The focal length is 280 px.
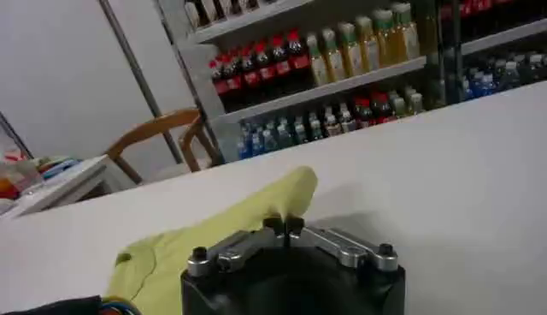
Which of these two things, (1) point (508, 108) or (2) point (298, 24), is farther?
(2) point (298, 24)

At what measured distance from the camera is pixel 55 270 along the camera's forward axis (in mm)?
413

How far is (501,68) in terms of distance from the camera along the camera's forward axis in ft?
3.63

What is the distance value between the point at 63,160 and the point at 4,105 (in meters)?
1.68

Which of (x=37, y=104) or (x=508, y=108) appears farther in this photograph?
(x=37, y=104)

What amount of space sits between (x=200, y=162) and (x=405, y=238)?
4.981 ft

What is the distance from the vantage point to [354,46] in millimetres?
1112

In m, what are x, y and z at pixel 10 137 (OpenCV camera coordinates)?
(-2.129, -0.204, 2.241)

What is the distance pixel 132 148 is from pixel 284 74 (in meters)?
1.46

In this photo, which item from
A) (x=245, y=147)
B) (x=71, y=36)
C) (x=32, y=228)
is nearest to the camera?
(x=32, y=228)

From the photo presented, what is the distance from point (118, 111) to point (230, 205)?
77.30 inches

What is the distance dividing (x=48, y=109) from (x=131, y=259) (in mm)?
2374

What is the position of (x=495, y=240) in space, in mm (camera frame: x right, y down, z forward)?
(177, 63, 226)

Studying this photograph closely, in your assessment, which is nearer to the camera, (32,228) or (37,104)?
(32,228)

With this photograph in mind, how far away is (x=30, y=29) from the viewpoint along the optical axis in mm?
1838

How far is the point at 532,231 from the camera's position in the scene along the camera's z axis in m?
0.22

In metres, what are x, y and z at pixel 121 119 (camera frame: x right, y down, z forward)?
(-1.122, -0.314, 2.034)

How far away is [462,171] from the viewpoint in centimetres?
31.5

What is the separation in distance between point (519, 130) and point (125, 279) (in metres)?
0.51

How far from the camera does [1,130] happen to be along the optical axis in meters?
2.20

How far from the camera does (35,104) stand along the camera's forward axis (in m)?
2.09

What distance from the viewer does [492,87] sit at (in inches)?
43.38

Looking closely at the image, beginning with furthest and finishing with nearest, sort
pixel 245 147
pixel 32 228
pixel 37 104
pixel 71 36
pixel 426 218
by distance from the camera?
pixel 37 104
pixel 71 36
pixel 245 147
pixel 32 228
pixel 426 218
